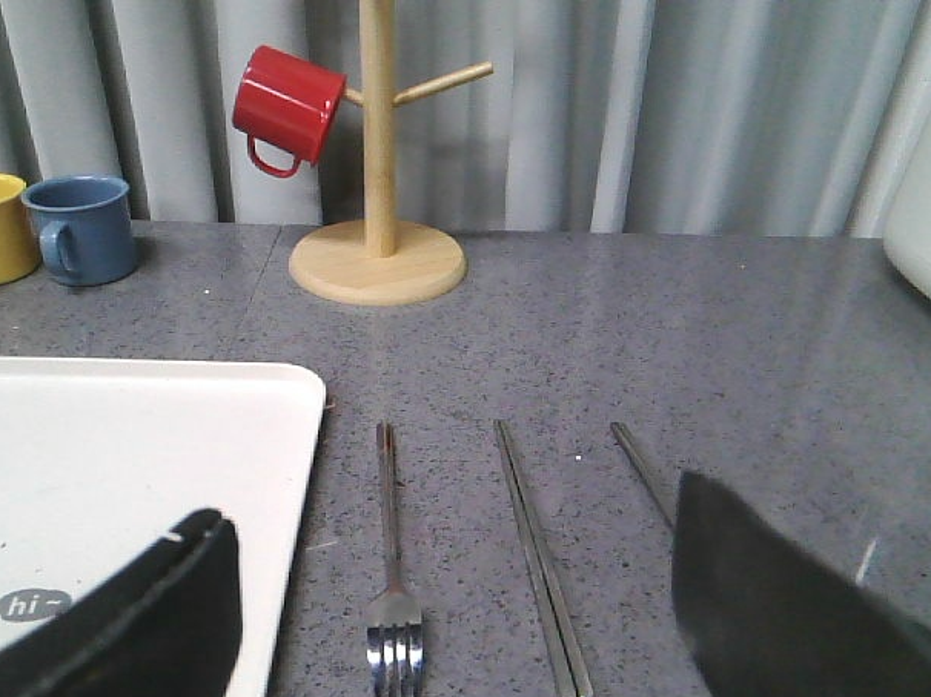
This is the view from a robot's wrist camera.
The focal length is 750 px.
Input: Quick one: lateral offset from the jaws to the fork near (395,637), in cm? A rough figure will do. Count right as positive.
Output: -3
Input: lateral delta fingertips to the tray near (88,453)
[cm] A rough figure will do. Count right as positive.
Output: -21
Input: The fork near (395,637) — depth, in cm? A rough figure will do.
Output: 33
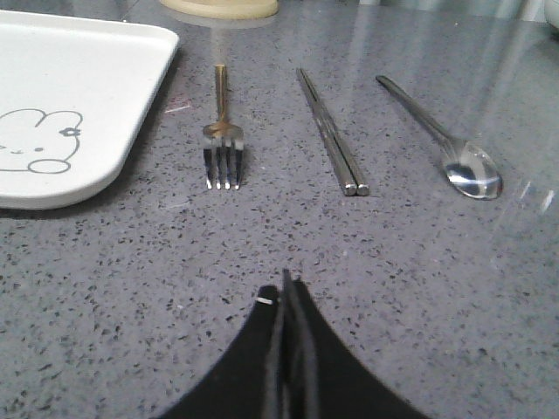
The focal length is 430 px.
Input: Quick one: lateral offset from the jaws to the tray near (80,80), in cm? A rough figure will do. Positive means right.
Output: -15
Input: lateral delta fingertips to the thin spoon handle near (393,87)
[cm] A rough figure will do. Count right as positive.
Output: 9
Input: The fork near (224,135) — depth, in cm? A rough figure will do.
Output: 24
